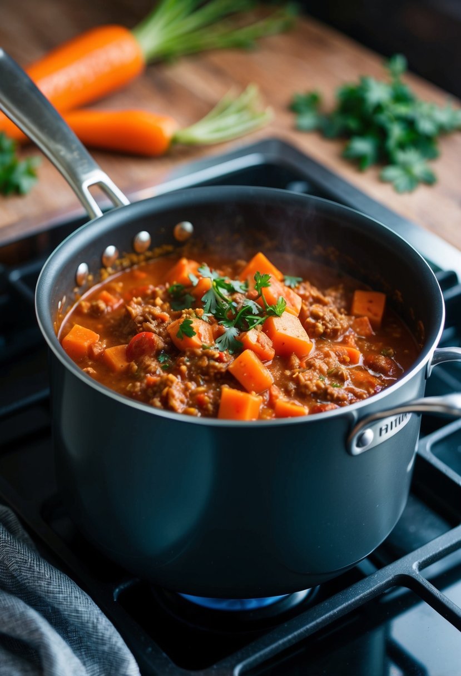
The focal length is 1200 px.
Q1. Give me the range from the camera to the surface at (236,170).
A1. approx. 90.4 centimeters

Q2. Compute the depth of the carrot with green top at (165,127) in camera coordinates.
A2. approx. 92.2 centimeters

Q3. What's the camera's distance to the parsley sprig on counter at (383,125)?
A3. approx. 92.3 centimeters

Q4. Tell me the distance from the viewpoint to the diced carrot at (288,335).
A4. approx. 64.6 centimeters

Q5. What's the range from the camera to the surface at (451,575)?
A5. approx. 65.3 centimeters

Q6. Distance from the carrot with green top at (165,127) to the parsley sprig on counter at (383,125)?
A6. approx. 16.8 centimeters

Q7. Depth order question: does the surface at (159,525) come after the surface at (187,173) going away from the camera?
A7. no

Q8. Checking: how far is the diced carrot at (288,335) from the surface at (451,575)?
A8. approx. 15.9 centimeters

